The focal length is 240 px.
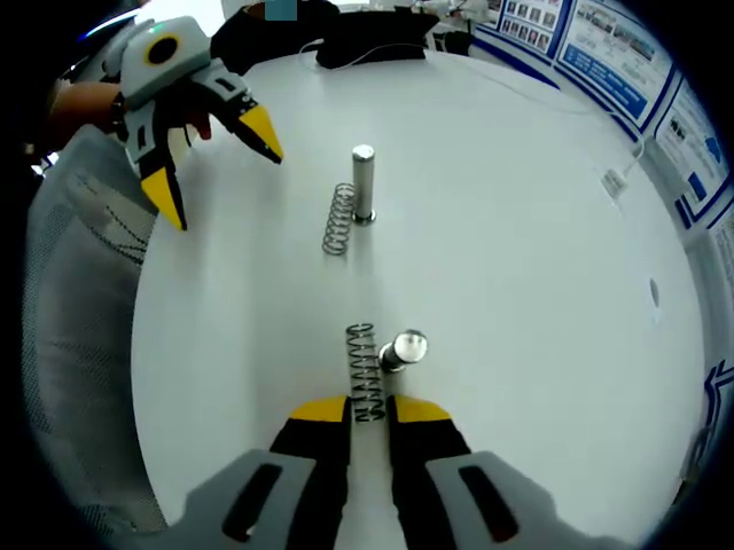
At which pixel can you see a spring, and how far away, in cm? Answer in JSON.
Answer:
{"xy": [364, 374], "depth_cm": 12.6}

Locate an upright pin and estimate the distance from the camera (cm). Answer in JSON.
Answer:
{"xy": [403, 348], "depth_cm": 7.6}

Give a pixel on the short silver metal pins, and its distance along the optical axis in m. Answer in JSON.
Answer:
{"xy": [364, 181], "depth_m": 0.125}

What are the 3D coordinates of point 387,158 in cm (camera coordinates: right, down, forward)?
(1.4, -10.8, 19.0)

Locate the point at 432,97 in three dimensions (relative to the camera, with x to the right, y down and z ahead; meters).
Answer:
(0.083, -0.250, 0.248)

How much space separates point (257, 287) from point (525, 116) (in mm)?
436

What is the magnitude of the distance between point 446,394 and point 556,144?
0.372 metres

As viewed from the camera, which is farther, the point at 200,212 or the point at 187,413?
the point at 200,212

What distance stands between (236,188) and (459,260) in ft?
0.626

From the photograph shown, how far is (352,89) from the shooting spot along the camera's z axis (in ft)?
0.826

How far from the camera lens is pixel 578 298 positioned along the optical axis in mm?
145

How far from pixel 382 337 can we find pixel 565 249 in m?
0.179

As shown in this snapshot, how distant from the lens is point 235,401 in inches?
4.57

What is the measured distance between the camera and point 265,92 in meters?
0.264

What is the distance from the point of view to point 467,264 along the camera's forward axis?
153 mm

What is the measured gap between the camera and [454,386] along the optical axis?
0.405 ft

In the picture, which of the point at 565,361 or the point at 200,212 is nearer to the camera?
the point at 565,361

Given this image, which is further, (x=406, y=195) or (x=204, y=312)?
(x=406, y=195)

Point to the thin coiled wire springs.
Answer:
[337, 218]

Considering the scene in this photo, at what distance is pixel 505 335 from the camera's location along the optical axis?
13.5 centimetres

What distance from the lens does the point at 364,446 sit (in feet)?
0.362
